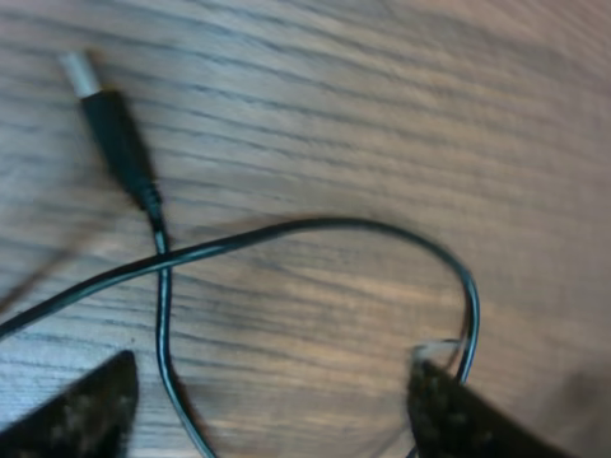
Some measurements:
### Point (161,31) — depth?
about 12.6 cm

### Does the camera see point (138,423) at a greater distance than point (514,159)? Answer yes or no.
no

### Of point (56,79) and point (535,239), is the latter farther from the camera? Answer yes or no.
yes

### point (396,172) vs point (0,176), which is further away
point (396,172)

### Estimate the distance that separates point (138,423) and point (161,31).
about 14.1 cm

